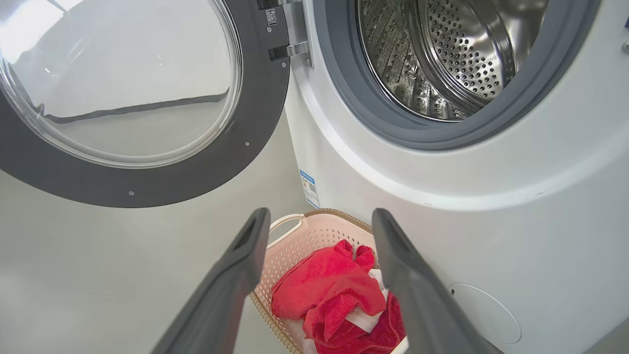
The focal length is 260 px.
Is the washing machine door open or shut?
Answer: Open
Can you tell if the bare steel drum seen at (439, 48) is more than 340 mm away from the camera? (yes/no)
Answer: yes
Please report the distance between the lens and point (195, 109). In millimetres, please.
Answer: 391 mm
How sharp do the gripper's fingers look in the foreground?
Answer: The gripper's fingers look soft and somewhat blurred.
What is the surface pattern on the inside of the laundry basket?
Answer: It is covered in rows of small holes.
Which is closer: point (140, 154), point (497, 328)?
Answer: point (497, 328)
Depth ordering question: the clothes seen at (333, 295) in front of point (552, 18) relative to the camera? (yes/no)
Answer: no
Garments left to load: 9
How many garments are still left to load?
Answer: 9 garments
